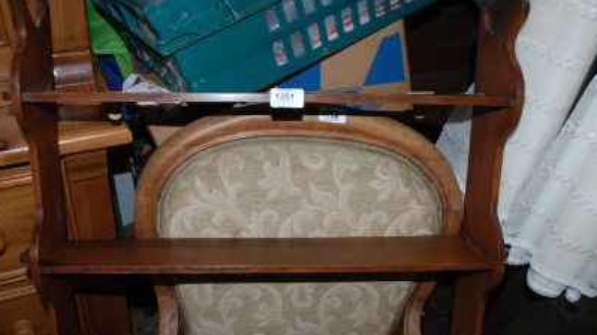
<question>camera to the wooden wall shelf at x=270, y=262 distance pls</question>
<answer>95.7cm</answer>
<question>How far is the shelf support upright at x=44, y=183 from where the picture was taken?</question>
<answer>91.8cm</answer>
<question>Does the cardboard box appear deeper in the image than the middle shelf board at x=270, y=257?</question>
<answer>yes</answer>
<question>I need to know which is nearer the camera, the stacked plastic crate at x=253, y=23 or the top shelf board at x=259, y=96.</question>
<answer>the top shelf board</answer>
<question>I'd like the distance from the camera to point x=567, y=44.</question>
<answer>94.8cm</answer>
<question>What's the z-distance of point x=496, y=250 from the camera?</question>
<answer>95.5cm</answer>
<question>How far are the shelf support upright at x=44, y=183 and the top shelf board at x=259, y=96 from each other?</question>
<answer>33.4cm</answer>
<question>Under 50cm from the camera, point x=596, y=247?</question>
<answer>no</answer>
